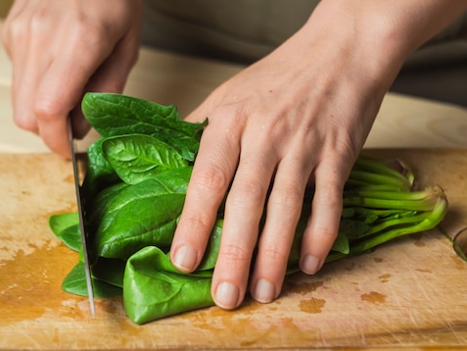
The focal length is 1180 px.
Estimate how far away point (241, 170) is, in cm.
59.2
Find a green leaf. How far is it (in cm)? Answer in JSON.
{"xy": [142, 121], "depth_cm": 62.6}
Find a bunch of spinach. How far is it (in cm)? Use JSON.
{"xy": [158, 199], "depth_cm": 60.2}
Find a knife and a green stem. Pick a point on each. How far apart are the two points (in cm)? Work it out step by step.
Knife: pixel (81, 221), depth ≈ 60.0 cm
Green stem: pixel (404, 230), depth ≈ 64.0 cm
Difference in the image plane ≈ 17.2 cm
Depth difference = 64.0 − 60.0 = 4.0 cm
Total distance = √(difference in the image plane² + depth difference²) = √(17.2² + 4.0²) = 17.7 cm
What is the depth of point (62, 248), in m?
0.644
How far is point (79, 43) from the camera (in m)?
0.690
